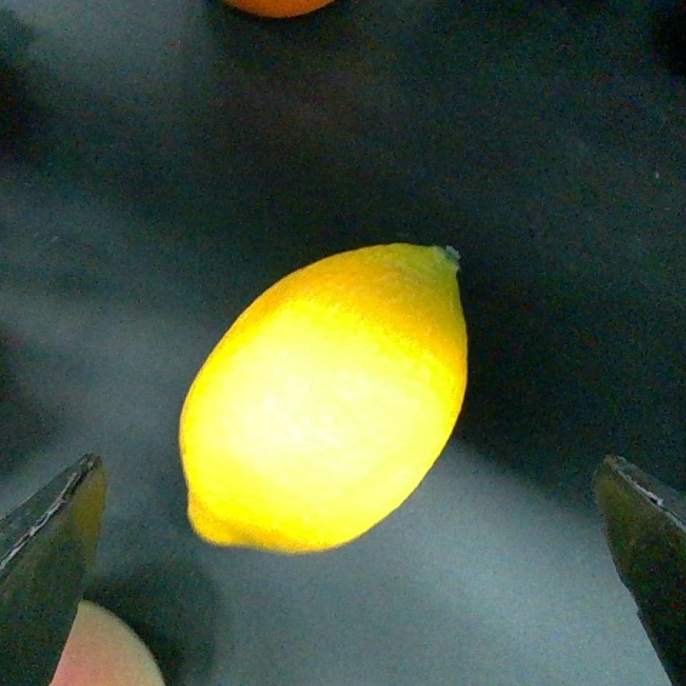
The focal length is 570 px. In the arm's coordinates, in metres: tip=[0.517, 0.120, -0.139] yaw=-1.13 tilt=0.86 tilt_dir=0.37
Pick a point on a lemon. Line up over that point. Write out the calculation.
Lemon: pixel (327, 400)
Where the gripper would land: (328, 488)
Offset right in the image ≈ 0.000 m
Offset up in the image ≈ 0.018 m
Image right, in the arm's axes = (cos(yaw), sin(yaw)) = (cos(-1.13), sin(-1.13)) = (0.427, -0.904)
Image up, in the arm's axes = (-sin(yaw), cos(yaw)) = (0.904, 0.427)
Move = offset right × image right + offset up × image up = 0.000 × (0.427, -0.904) + 0.018 × (0.904, 0.427) = (0.016, 0.008) m
New position = tip + move = (0.517, 0.120) + (0.016, 0.008) = (0.533, 0.128) m
Distance to move = √(0.016² + 0.008²) = 0.018 m
Lined up before the move (within 0.02 m)? 0.018 < 0.02, so yes
